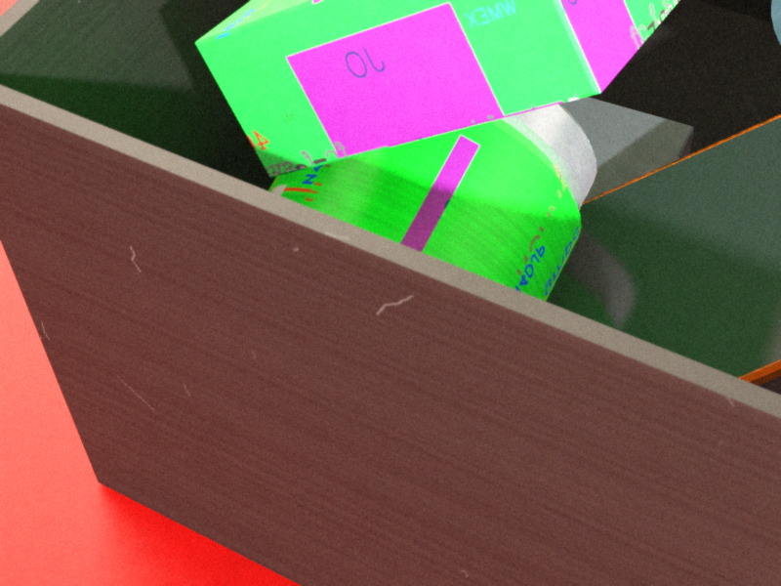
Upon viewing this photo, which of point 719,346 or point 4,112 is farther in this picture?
point 719,346

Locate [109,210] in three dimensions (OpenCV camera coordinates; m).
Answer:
(-0.062, -0.018, 0.311)

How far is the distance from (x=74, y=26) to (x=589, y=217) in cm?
17.4

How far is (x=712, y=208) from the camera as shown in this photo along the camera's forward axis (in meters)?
0.43

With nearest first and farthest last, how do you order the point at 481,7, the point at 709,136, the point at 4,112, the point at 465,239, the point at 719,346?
the point at 481,7 → the point at 4,112 → the point at 465,239 → the point at 719,346 → the point at 709,136

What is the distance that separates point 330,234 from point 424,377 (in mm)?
40

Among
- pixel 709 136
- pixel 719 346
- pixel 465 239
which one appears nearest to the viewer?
pixel 465 239

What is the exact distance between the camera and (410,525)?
1.140ft

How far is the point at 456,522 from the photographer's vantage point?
33.3 centimetres

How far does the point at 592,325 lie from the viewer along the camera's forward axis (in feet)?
0.84

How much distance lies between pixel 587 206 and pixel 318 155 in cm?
14.0

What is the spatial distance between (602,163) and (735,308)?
0.252ft

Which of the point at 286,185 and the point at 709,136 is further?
the point at 709,136

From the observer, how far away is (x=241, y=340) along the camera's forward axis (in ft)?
1.06

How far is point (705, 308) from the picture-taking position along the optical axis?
412mm

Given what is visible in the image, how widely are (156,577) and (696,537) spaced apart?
0.633 feet

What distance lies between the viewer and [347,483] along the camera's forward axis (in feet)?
1.14

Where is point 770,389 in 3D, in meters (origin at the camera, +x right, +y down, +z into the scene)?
(0.121, 0.031, 0.446)

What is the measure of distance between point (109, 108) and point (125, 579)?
14.5 centimetres

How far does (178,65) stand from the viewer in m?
0.39

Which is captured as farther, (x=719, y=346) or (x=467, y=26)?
(x=719, y=346)

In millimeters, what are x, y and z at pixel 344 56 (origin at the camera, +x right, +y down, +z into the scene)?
(-10, -51, 302)

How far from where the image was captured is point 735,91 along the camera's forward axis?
53.2 centimetres
